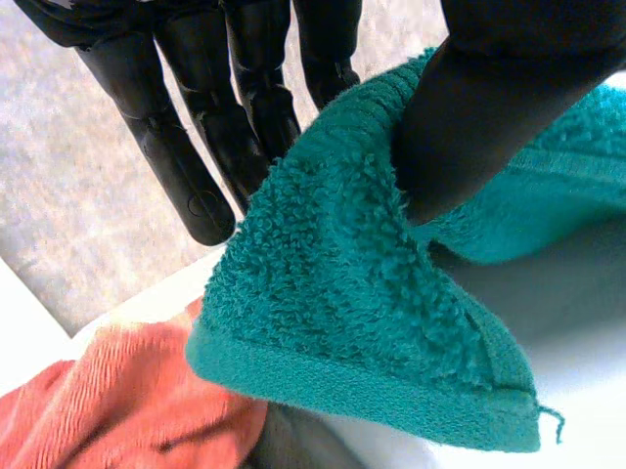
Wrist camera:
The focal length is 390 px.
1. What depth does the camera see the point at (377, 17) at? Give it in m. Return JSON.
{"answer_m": 0.707}
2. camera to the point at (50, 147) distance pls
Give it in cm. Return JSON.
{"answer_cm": 59.1}
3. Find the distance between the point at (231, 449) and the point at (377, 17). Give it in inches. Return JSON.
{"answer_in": 29.1}
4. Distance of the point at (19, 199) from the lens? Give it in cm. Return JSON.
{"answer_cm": 59.5}
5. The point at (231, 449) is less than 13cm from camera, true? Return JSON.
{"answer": false}
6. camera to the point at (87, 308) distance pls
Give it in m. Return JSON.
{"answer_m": 0.666}
